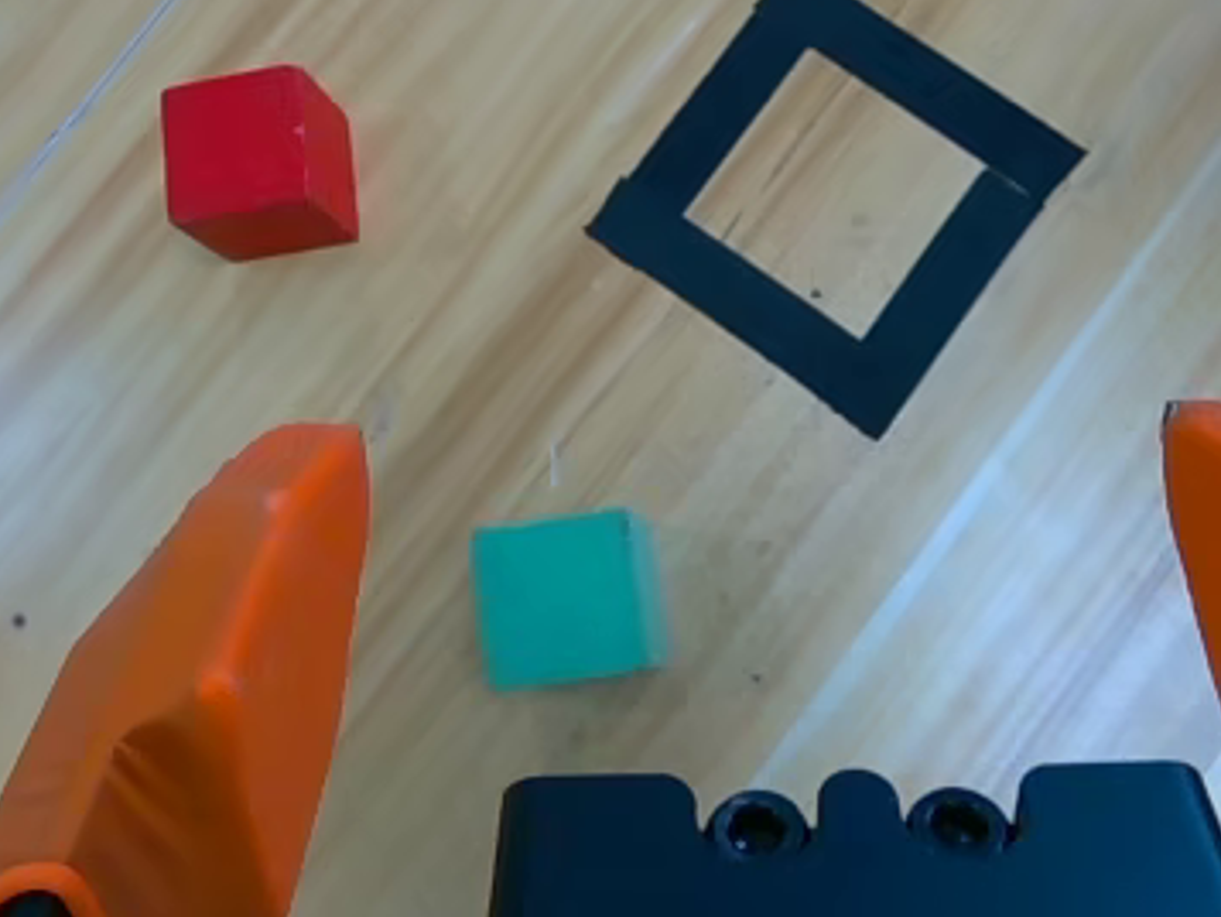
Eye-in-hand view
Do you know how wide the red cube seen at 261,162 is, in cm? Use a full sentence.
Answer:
The width of the red cube seen at 261,162 is 5.2 cm.
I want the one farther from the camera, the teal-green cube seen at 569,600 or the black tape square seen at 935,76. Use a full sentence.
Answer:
Of the teal-green cube seen at 569,600 and the black tape square seen at 935,76, the one with the larger depth is the black tape square.
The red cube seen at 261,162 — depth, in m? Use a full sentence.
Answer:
Relative to the camera, the red cube seen at 261,162 sits at a depth of 0.361 m.
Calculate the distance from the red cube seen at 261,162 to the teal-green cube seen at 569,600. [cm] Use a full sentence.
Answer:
The segment joining the red cube seen at 261,162 and the teal-green cube seen at 569,600 has a length of 14.5 cm.
